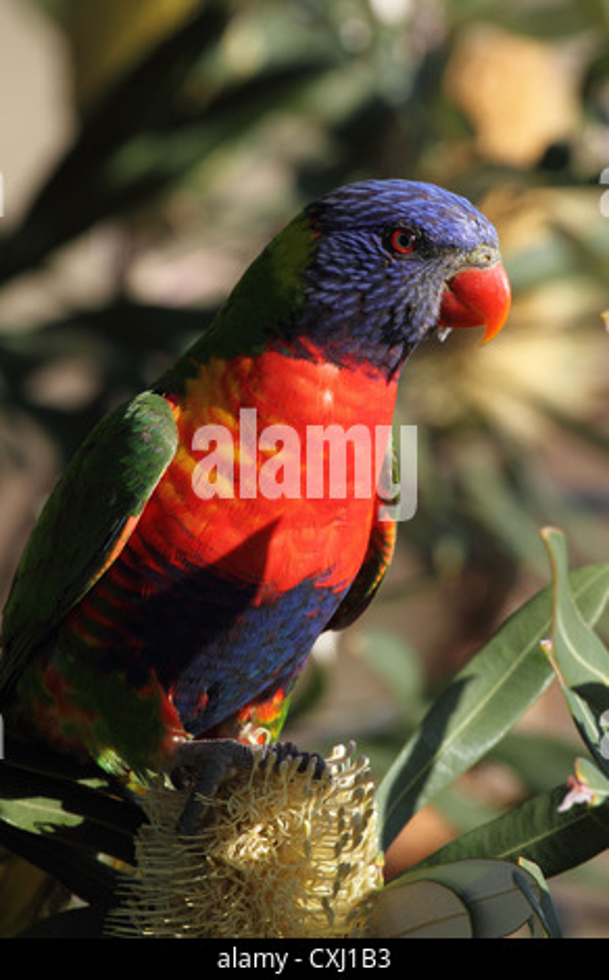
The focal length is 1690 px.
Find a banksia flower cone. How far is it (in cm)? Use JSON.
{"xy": [259, 858], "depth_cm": 47.1}
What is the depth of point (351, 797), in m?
0.471
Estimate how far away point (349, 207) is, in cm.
53.8
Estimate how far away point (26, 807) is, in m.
0.509
